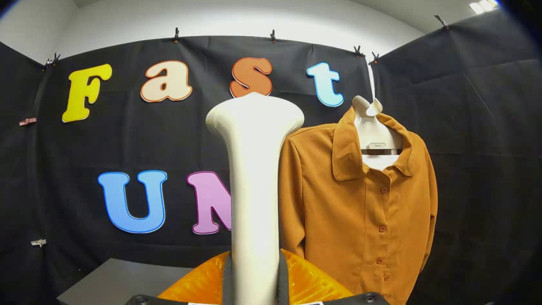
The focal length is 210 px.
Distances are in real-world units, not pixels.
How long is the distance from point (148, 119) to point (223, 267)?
0.880 meters

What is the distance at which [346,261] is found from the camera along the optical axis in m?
0.378

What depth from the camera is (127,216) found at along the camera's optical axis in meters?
0.721

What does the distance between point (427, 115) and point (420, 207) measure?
26.88 inches

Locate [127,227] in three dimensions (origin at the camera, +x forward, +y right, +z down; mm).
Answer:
(714, -621, 373)

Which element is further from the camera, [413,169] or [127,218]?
[127,218]

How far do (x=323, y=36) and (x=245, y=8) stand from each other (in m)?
0.525

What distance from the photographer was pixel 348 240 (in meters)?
0.384

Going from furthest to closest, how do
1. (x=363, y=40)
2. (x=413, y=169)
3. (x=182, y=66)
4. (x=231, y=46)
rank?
(x=363, y=40) > (x=231, y=46) > (x=182, y=66) > (x=413, y=169)

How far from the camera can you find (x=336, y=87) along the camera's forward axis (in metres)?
1.085

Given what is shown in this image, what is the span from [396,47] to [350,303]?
78.01 inches

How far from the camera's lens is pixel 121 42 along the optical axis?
0.761m

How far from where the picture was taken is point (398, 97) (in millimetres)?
1017

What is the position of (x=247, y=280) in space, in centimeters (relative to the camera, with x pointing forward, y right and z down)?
(10.0, -1.2, 8.4)

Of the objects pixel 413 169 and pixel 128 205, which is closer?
pixel 413 169

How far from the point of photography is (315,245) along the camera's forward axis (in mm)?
370

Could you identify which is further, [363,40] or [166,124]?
[363,40]

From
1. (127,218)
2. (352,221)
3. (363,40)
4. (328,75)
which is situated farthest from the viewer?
(363,40)

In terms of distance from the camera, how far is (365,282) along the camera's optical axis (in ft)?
1.225

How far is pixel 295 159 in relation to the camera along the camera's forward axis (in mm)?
401

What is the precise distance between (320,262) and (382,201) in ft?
0.644

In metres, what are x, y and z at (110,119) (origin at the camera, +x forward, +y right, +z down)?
(0.727, -0.697, -0.178)

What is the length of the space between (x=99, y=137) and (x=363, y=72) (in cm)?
150.9
